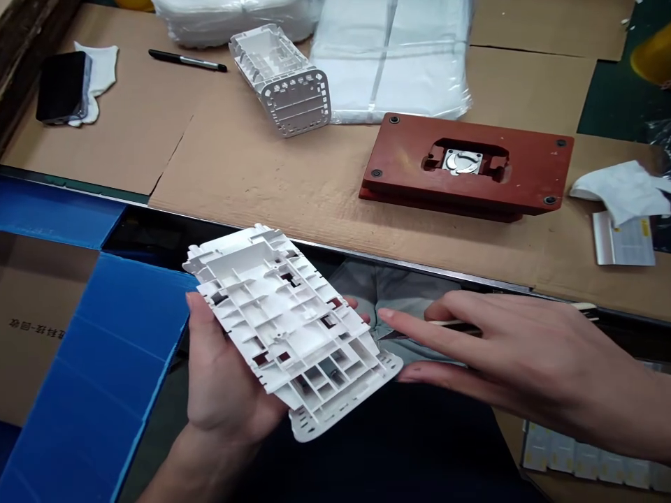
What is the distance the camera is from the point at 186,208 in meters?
0.313

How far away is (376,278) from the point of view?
1.403 ft

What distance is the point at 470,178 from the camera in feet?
0.814

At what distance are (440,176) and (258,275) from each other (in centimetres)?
23.2

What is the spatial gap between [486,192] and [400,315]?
8.08 inches

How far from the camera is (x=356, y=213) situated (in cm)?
31.2

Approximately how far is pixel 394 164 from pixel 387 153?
0.75 inches

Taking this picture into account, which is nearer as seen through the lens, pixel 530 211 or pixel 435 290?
pixel 530 211

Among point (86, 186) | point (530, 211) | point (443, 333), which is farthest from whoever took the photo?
point (86, 186)

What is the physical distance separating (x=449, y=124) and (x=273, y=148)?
0.755ft

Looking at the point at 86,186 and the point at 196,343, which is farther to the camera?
the point at 86,186

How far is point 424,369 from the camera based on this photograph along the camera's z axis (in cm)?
14.3

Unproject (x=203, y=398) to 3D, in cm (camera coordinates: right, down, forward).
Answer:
(-8.0, 11.7, 13.2)

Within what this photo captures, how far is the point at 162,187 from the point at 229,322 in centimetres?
31.0

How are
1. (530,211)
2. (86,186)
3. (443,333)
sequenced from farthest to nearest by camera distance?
(86,186) > (530,211) > (443,333)

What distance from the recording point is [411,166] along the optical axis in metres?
0.251

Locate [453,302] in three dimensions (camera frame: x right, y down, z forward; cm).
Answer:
(7.4, 4.3, 14.6)

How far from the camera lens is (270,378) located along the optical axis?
0.139 m

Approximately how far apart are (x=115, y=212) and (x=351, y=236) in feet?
1.291

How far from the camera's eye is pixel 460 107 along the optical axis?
0.309m

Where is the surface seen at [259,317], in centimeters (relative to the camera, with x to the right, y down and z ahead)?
(-5.6, 6.4, 16.2)

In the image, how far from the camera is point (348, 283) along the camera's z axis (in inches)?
16.91
